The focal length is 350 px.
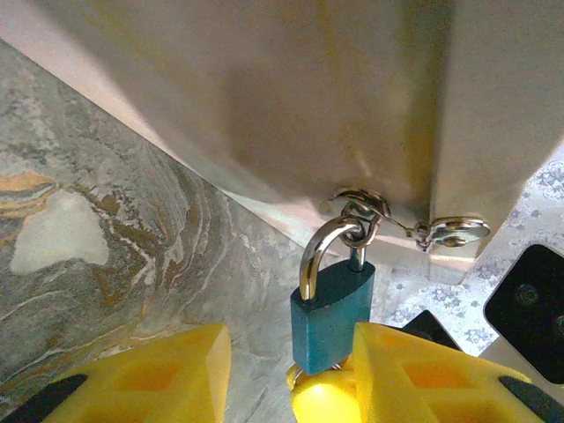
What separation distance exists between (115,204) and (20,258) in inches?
0.92

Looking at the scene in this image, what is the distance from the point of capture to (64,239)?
7.6 centimetres

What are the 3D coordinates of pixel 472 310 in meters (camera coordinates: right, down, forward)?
(0.332, 0.175, 0.610)

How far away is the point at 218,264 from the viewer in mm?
131

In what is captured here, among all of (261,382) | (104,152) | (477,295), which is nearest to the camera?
(104,152)

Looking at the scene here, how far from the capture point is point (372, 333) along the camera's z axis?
0.081 metres

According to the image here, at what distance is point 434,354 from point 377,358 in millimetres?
12

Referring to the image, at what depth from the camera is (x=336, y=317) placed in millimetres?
95

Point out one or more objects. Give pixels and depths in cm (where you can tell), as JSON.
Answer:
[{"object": "small metal ring", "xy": [363, 204]}, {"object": "padlock", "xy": [330, 307], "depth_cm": 9.2}]

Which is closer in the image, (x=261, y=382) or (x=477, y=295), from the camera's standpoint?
(x=261, y=382)

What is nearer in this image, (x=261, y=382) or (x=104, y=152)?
(x=104, y=152)

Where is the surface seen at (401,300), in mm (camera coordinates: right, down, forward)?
(221, 169, 663)

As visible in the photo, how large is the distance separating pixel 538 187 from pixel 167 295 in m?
0.663

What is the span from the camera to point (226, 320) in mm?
142

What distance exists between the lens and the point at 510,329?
140mm

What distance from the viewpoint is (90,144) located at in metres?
0.077

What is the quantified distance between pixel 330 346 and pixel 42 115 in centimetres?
8.9

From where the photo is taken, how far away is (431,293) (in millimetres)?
640
